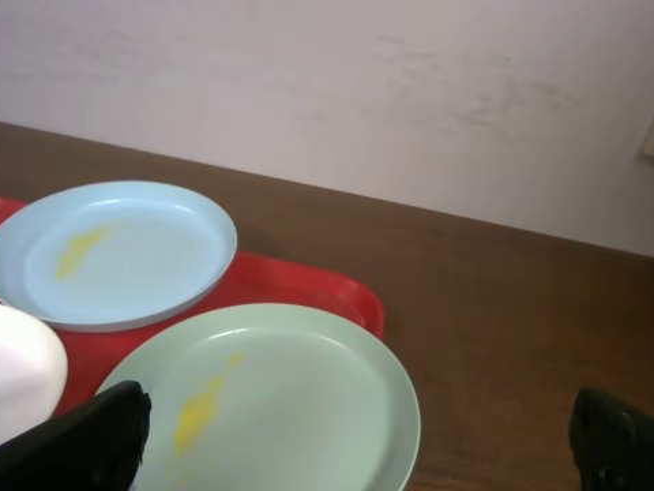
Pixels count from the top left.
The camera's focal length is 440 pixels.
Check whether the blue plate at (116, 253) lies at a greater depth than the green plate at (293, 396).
yes
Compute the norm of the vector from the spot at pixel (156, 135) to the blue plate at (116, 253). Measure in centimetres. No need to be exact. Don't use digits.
twenty-eight centimetres
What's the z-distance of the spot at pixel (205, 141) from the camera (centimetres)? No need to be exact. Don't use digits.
sixty-two centimetres
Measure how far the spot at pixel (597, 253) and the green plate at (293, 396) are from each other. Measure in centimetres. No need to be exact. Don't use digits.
fifty-one centimetres
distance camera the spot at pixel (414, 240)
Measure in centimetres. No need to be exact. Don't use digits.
fifty-three centimetres
